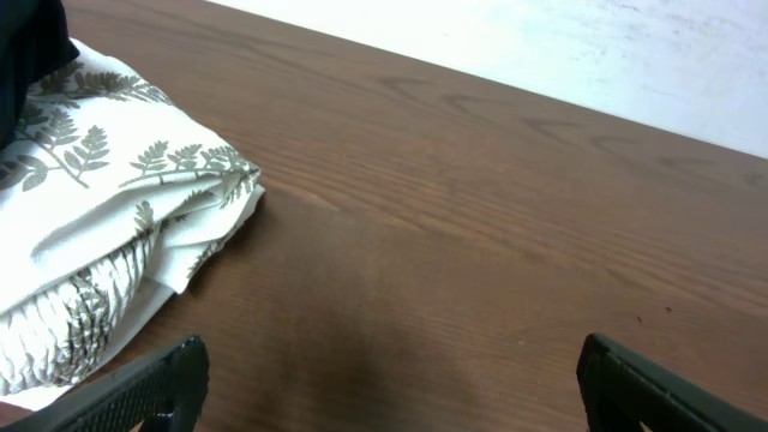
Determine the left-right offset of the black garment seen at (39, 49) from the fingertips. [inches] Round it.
6 in to the left, approximately.
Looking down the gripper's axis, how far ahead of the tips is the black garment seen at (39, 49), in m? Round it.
About 0.10 m, forward only.
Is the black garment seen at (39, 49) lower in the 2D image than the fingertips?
No.
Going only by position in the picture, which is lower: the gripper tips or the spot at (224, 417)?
In the picture, the spot at (224, 417) appears lower than the gripper tips.
